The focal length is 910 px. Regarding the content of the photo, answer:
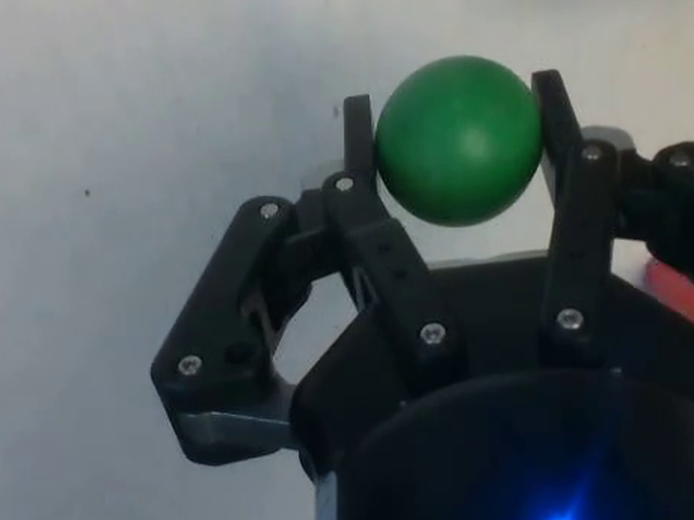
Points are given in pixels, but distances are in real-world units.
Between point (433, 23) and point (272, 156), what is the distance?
8.6cm

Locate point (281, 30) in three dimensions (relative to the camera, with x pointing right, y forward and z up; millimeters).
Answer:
(-26, 359, 90)

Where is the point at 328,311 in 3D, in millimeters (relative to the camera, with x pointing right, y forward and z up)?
(-9, 426, -24)

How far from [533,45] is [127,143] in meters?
0.17

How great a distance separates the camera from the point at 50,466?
0.47 metres

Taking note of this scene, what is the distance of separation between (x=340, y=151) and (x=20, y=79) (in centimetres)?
13.1

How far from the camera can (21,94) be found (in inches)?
14.58

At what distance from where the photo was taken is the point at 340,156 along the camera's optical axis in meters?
0.38

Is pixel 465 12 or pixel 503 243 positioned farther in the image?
pixel 503 243

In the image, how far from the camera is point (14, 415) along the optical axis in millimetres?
453

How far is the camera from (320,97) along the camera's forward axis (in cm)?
37.3

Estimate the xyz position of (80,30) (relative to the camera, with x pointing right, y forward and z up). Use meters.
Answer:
(-0.103, 0.358, 0.089)

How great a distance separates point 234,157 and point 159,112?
3.6cm

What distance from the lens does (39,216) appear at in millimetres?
398

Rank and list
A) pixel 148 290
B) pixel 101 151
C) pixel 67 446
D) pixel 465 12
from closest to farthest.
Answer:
pixel 465 12 → pixel 101 151 → pixel 148 290 → pixel 67 446

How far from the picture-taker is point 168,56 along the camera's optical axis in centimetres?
36.3

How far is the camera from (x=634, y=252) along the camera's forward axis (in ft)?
1.36

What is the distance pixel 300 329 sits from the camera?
43.2 centimetres

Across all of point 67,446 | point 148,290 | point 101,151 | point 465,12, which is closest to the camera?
point 465,12

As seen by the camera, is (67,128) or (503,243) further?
(503,243)

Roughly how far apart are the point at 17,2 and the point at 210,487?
0.26 metres

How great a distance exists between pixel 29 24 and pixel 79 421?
0.650 feet

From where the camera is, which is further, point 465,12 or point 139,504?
point 139,504
